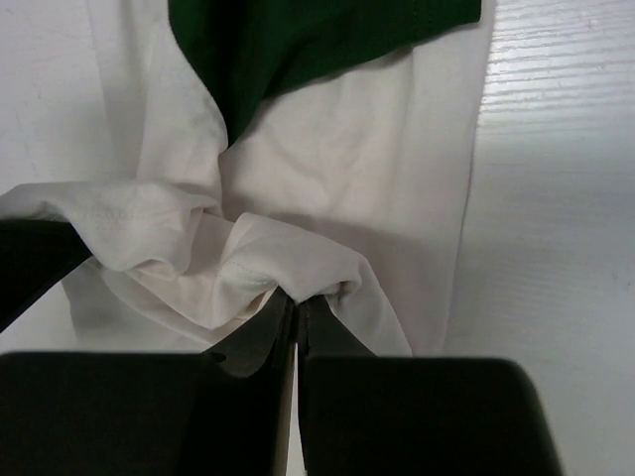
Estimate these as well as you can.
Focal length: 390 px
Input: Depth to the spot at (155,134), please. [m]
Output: About 0.211 meters from the camera.
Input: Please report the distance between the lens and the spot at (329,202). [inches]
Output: 8.6 inches from the camera.
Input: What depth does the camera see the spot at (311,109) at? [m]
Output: Estimated at 0.208 meters.
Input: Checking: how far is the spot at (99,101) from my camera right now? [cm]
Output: The camera is 26.4 centimeters from the spot at (99,101).
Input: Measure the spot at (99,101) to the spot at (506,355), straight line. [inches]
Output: 11.8 inches
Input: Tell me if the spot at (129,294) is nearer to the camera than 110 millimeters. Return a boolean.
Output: false
